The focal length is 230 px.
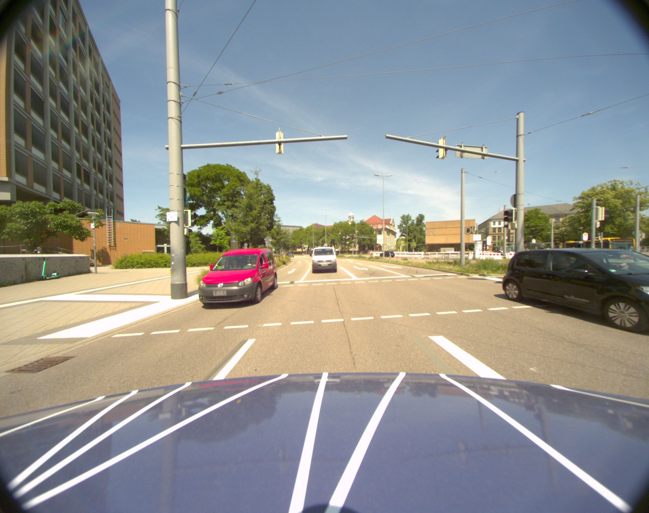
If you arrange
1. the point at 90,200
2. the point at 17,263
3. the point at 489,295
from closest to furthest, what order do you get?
1. the point at 489,295
2. the point at 17,263
3. the point at 90,200

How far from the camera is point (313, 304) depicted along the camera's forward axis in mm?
7426

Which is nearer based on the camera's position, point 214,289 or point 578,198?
point 214,289

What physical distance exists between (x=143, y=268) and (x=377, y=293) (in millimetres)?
23015

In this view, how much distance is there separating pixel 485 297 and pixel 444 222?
45.2 meters

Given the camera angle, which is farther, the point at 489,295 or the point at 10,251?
the point at 10,251

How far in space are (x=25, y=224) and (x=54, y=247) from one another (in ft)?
18.5

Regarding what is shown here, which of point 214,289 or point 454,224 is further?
point 454,224

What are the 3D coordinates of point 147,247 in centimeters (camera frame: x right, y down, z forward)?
(-2173, -138, 2780)

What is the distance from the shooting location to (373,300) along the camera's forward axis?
768 centimetres

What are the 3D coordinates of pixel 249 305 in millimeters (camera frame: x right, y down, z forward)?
(-2314, 1399, 6907)

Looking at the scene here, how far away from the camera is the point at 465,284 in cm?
1027

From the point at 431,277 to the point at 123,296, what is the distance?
47.8ft

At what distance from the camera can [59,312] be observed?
655cm

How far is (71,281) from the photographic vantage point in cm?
1220

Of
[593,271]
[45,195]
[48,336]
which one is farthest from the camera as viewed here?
[45,195]

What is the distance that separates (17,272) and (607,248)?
58337mm

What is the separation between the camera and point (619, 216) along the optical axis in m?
61.6

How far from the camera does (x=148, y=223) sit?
27762 millimetres

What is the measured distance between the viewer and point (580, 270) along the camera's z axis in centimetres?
573

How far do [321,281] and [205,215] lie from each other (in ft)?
141

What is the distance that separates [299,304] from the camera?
24.4 ft

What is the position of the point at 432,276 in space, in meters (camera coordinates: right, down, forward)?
(6.30, 1.03, 13.42)
